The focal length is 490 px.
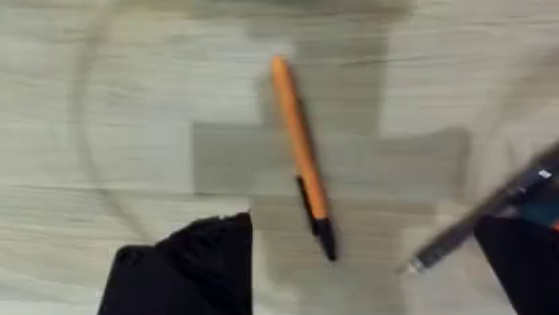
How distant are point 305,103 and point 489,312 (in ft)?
0.675

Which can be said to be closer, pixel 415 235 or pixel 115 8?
pixel 115 8

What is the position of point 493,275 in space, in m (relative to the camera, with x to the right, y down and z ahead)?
(0.154, 0.085, 0.359)

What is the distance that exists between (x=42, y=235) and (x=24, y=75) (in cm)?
11.5

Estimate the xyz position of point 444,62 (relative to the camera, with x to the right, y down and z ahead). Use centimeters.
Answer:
(10.8, -6.1, 33.4)

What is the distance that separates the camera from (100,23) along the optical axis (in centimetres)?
32.7

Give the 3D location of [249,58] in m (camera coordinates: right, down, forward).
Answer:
(-0.020, -0.065, 0.332)

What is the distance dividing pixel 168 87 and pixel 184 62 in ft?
0.065

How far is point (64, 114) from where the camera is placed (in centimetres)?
33.6

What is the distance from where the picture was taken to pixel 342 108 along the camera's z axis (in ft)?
1.108

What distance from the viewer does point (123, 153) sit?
341 mm

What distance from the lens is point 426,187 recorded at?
347 mm

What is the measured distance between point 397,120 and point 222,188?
129 millimetres

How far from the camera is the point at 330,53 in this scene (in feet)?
1.089

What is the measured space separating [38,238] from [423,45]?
0.302 meters

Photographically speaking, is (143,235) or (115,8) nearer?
(115,8)

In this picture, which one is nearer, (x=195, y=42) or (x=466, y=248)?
(x=195, y=42)

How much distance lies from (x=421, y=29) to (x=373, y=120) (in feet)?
0.215

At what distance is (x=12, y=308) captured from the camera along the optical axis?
0.360 m

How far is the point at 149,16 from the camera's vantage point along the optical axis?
1.071 ft

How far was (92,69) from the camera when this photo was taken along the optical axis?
1.087 ft
